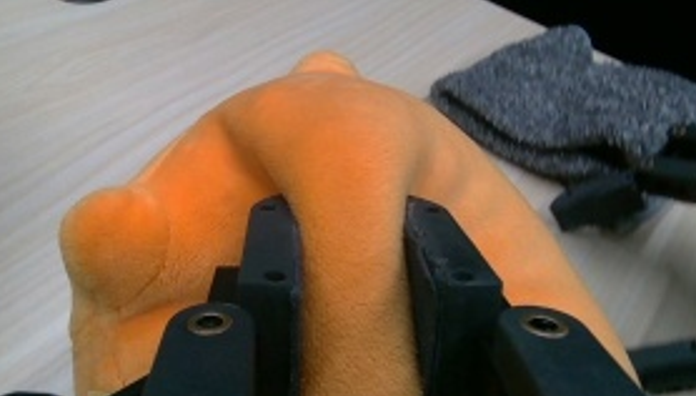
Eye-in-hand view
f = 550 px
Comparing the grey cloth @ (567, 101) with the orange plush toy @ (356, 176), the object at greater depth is the grey cloth.
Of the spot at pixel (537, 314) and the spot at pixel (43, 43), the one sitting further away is the spot at pixel (43, 43).
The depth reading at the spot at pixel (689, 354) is 21.2 cm.
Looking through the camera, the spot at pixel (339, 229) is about 9.4 cm away.
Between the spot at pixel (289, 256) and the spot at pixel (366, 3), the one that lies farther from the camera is the spot at pixel (366, 3).
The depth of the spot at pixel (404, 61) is 39.0 cm.
